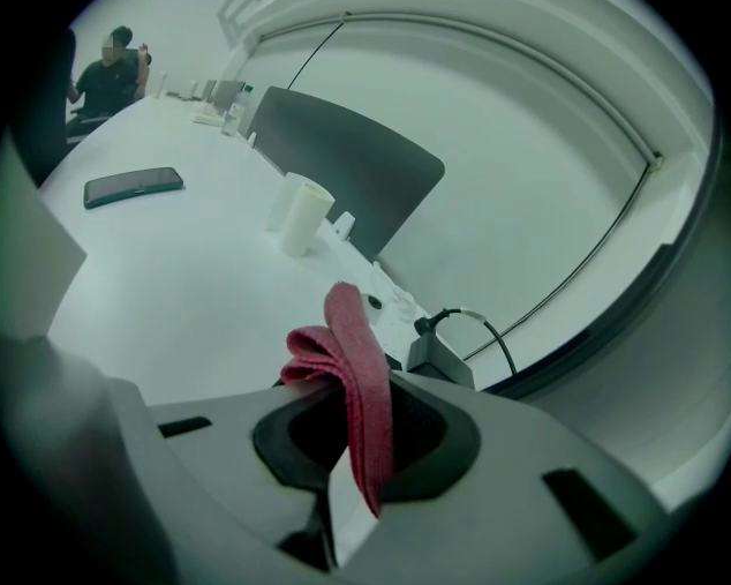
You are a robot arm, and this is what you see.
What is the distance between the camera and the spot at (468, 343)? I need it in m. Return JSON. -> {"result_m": 0.598}
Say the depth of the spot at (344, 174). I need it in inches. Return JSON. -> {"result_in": 14.6}
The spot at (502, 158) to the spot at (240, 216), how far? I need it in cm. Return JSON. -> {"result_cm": 70.1}
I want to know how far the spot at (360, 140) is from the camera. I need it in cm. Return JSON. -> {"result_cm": 32.4}
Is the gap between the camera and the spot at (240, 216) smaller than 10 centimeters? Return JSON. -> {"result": false}
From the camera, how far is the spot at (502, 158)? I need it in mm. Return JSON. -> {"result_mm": 370}
